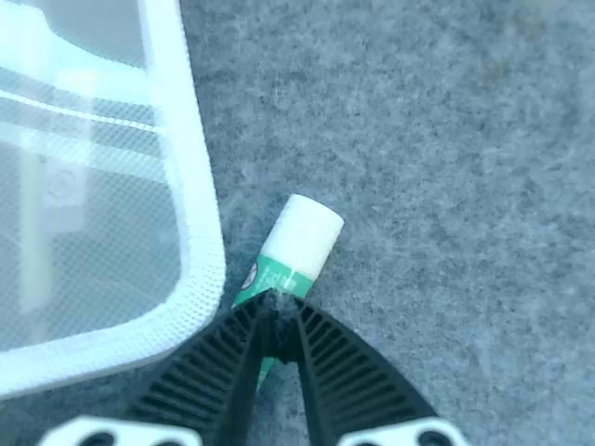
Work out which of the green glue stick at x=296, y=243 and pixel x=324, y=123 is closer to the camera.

The green glue stick at x=296, y=243

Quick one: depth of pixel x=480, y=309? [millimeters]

About 137 millimeters

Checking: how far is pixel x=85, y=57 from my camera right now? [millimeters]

About 164 millimeters

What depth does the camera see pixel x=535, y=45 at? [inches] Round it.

About 6 inches

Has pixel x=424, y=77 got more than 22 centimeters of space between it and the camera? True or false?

False

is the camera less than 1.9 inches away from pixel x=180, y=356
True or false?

False

